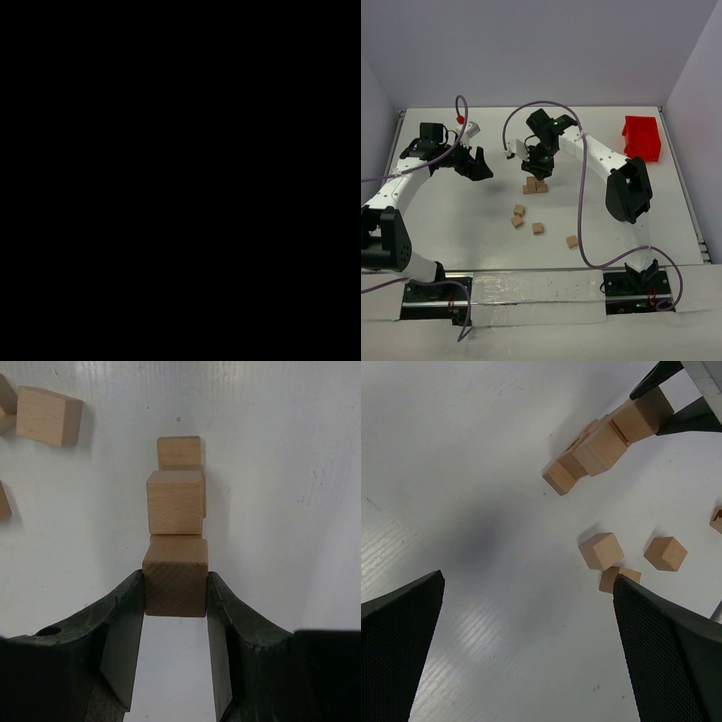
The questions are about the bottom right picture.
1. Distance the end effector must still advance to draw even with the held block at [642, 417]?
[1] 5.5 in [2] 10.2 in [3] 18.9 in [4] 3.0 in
1
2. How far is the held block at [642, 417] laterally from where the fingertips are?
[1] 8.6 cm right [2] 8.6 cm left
1
